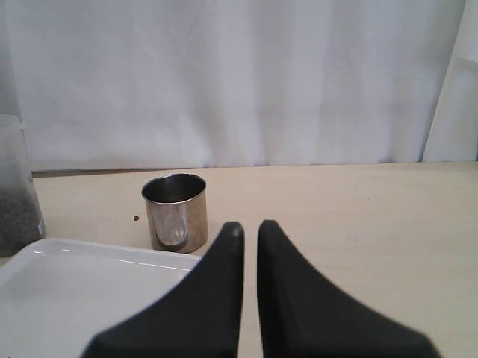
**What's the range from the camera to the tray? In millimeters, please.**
About 420 millimeters from the camera.

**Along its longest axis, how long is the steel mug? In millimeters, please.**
Maybe 109 millimeters.

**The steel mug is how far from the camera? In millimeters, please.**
522 millimeters, roughly.

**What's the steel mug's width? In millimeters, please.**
Probably around 74 millimeters.

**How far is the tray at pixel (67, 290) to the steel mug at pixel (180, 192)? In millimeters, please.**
~183 millimeters

